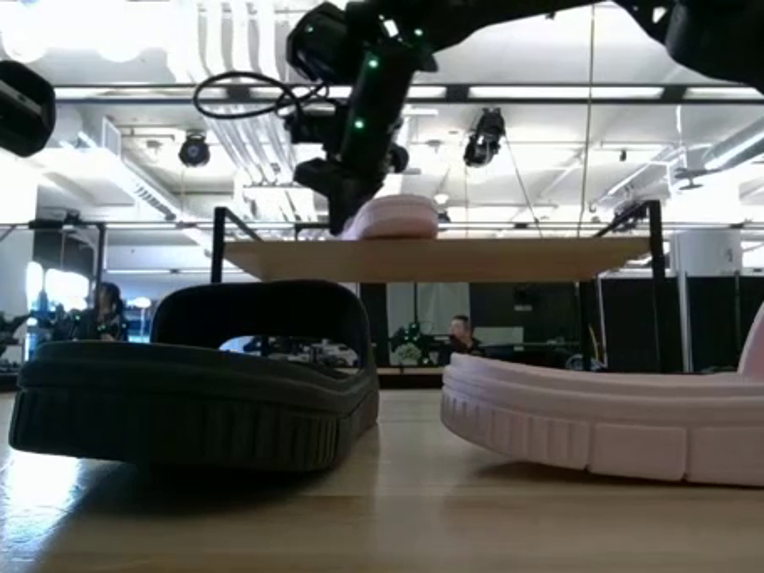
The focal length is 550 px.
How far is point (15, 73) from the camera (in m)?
0.410
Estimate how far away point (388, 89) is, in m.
0.532
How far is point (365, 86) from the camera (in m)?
0.536
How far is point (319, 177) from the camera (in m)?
0.521
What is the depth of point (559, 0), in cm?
49.8
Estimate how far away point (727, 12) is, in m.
0.421
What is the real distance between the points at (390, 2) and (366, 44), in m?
0.042
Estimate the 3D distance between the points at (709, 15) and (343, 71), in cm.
31.9
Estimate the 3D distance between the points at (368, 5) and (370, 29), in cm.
2.8
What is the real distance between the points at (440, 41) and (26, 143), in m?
0.383
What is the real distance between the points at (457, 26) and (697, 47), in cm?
20.8
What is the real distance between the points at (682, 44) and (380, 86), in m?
0.262
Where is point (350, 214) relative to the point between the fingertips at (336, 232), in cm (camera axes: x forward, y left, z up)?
-3.5, -1.7, 1.6
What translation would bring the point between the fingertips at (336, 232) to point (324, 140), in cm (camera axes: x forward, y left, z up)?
-6.4, 0.9, 9.0
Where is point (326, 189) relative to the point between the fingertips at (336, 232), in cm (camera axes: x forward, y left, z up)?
-12.4, 0.3, 2.6
